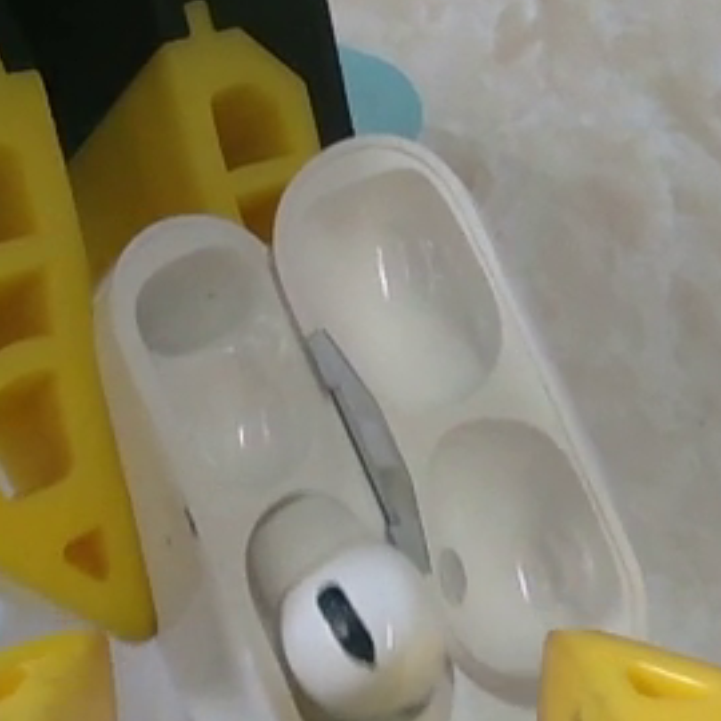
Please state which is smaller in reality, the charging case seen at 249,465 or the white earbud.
white earbud
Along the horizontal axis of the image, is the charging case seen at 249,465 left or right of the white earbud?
left
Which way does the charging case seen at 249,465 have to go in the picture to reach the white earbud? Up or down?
down
